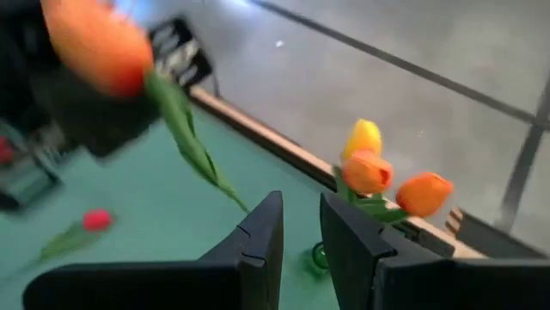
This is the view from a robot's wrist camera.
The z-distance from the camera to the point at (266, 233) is 7.0 cm.
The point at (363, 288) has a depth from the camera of 6.7 cm.
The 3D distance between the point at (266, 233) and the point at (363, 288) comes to 2.7 cm.
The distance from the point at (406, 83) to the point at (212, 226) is 164.8 cm.
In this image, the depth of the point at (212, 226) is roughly 52.0 cm.
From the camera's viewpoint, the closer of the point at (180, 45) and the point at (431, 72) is the point at (180, 45).
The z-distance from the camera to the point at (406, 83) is 175.3 cm.
